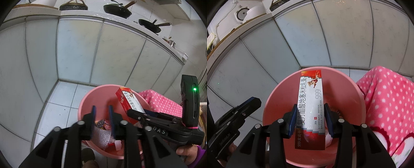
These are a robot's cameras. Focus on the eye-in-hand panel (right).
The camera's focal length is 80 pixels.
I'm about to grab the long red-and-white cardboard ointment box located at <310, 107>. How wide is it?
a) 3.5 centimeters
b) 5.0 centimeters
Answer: a
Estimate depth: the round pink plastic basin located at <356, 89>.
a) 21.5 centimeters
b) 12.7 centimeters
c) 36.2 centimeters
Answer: b
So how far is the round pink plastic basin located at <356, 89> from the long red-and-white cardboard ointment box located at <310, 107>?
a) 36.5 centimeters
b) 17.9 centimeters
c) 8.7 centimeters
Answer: c
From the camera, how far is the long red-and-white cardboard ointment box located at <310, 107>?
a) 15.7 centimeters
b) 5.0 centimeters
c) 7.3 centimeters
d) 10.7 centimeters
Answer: d
